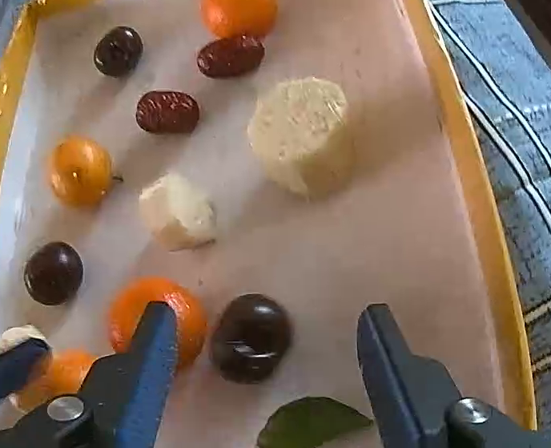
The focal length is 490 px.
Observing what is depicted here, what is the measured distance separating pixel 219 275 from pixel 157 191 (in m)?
0.040

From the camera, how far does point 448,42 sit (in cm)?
19.8

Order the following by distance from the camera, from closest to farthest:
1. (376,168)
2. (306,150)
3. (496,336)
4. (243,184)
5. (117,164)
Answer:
(496,336) → (306,150) → (376,168) → (243,184) → (117,164)

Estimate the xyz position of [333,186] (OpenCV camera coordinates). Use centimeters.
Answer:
(2.2, -1.4, 18.1)

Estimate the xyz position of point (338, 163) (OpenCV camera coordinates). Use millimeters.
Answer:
(22, -21, 171)

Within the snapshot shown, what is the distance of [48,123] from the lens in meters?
0.276

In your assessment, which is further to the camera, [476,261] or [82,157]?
[82,157]

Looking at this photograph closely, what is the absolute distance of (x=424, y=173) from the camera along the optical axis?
174mm

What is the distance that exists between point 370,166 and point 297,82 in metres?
0.042

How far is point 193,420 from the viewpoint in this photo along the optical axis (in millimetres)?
169

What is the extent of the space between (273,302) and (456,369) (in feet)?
0.210

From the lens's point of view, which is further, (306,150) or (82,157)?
(82,157)

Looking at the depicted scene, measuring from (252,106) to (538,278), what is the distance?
141 mm

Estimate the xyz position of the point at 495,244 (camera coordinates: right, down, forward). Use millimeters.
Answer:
(59, 6, 123)

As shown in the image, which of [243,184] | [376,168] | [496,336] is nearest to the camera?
[496,336]

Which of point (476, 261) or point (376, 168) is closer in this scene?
point (476, 261)

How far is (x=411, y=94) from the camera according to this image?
18.8 cm

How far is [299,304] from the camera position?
17.3cm

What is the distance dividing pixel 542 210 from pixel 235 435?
0.436 feet

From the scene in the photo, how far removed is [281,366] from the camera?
167 mm

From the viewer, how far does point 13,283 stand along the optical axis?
0.234 metres

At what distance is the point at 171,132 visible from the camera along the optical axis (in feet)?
0.738

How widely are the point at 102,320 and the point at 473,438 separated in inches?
6.62
